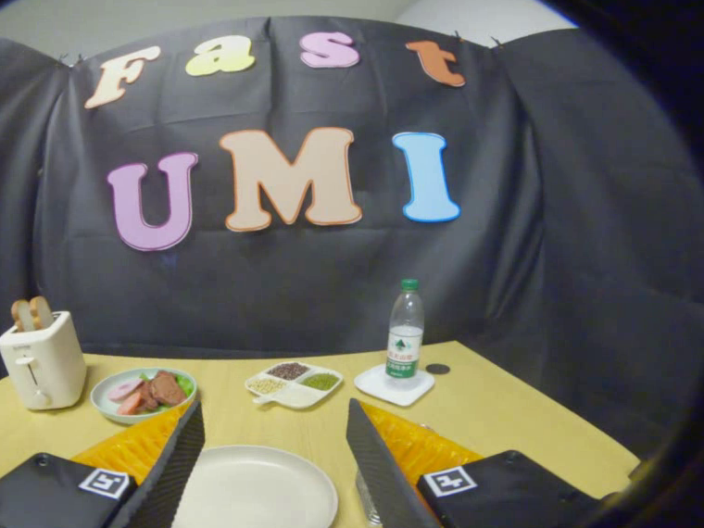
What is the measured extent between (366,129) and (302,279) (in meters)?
0.498

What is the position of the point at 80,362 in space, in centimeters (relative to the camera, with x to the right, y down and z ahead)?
(-56.8, 23.3, 41.9)

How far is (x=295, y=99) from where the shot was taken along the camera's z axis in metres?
0.711

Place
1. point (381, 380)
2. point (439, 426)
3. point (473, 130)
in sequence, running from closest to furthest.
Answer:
point (439, 426) → point (381, 380) → point (473, 130)

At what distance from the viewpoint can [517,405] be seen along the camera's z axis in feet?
1.444

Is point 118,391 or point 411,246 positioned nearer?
point 118,391

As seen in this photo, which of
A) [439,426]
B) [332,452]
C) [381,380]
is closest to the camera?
[332,452]

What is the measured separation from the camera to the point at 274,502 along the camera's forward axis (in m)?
0.225

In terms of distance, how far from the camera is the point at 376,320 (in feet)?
2.662

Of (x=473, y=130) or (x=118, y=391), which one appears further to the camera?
(x=473, y=130)

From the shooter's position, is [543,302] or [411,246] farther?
[543,302]

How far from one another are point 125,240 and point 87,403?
1.673 feet

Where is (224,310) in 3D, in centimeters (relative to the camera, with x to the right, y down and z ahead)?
(-33.0, 13.8, 73.3)

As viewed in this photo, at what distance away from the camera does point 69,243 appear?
0.613 meters

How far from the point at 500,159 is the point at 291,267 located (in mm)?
756

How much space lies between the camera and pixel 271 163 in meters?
0.718

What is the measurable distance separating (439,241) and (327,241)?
31.3 centimetres

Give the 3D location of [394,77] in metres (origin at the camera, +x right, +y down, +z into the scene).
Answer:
(0.171, -0.653, 0.759)

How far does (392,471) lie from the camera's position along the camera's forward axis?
72 mm

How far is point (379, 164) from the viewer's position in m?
0.772

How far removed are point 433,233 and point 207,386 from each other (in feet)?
2.348

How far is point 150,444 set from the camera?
70mm

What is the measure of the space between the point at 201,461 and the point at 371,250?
65.6cm
